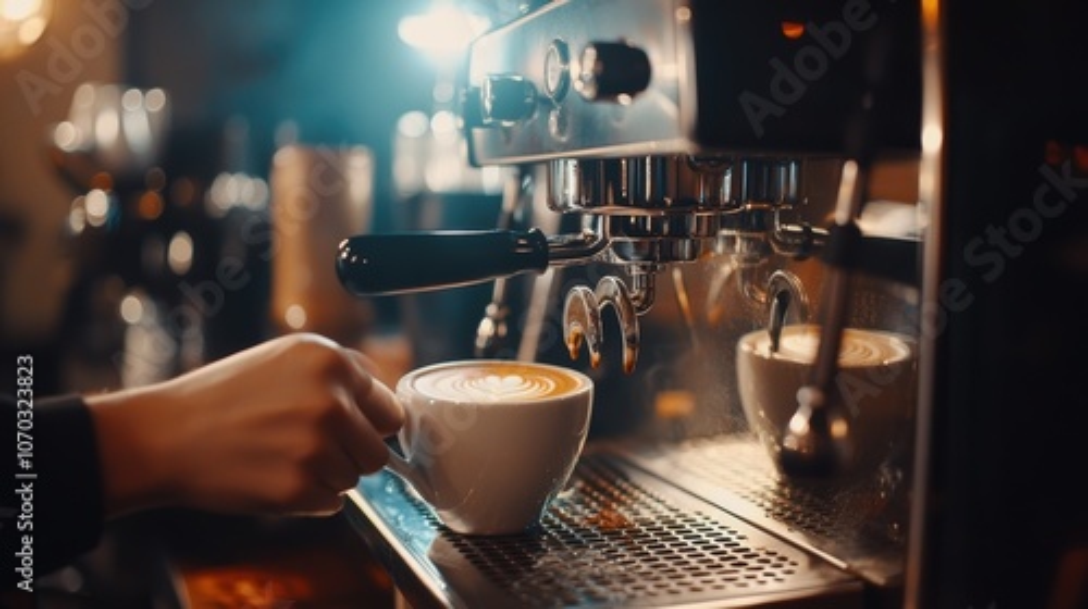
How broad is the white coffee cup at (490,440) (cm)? About 10.3cm.
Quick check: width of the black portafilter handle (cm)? About 3.1cm.
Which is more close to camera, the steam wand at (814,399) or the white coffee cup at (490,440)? The steam wand is closest.
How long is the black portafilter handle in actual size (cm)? around 11.3cm
